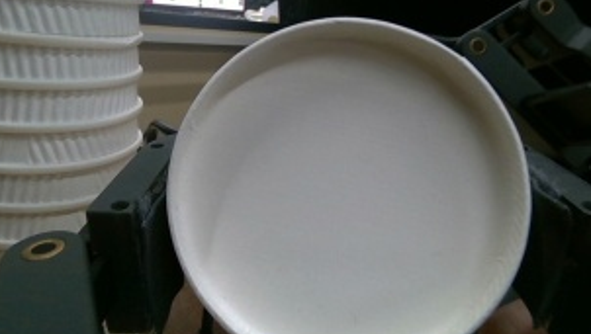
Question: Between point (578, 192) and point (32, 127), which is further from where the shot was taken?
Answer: point (32, 127)

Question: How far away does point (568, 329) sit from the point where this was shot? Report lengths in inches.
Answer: 3.1 in

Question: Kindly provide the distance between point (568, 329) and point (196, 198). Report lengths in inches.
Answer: 2.9 in

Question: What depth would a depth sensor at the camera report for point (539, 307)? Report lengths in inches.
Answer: 3.1 in

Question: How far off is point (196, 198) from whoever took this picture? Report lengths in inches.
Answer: 3.2 in

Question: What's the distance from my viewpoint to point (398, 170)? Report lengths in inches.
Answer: 3.2 in

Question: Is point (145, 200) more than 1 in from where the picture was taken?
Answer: yep

